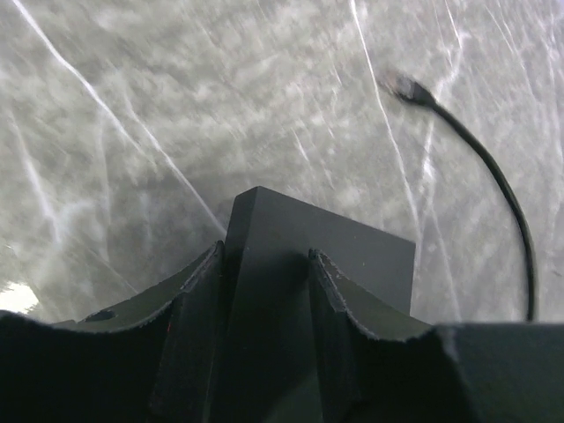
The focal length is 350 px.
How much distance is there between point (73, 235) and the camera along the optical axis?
13.1cm

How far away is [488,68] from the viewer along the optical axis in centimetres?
30.8

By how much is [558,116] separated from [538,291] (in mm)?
202

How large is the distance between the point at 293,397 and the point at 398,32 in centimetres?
24.9

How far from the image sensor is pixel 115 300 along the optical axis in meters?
0.14

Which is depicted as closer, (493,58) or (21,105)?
(21,105)

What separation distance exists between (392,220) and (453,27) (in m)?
0.19

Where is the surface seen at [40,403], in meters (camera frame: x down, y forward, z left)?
(0.023, 0.041, 0.029)

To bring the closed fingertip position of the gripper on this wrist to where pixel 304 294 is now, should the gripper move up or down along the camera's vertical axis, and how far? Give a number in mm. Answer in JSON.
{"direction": "down", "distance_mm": 18}

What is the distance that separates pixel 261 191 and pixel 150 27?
3.65 inches

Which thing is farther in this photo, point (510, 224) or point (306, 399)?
point (510, 224)

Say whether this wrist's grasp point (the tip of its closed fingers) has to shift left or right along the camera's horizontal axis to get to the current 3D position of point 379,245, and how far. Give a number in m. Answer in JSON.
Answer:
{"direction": "right", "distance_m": 0.057}

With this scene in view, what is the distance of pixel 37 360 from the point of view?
40mm

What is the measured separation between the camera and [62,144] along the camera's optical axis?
13.4cm

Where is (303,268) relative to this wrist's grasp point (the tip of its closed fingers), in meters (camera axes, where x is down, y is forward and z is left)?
(0.007, 0.004, -0.016)

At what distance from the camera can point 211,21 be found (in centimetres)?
17.4

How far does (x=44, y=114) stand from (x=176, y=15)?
0.255 feet

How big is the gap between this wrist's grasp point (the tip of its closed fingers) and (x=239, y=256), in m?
0.01

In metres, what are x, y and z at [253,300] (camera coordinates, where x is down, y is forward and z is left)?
(0.035, 0.139, 0.011)

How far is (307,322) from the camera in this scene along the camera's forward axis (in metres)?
0.15

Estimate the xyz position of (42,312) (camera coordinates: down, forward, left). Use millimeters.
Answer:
(36, 123, 86)

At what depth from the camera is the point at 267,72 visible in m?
0.19

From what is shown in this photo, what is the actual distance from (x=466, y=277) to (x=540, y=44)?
0.987 feet

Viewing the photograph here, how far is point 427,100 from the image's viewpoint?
25.5cm

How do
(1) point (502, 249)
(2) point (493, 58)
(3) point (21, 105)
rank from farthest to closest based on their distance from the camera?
(2) point (493, 58) → (1) point (502, 249) → (3) point (21, 105)

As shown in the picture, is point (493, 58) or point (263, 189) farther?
point (493, 58)

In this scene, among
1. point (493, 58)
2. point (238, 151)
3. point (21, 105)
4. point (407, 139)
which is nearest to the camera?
point (21, 105)
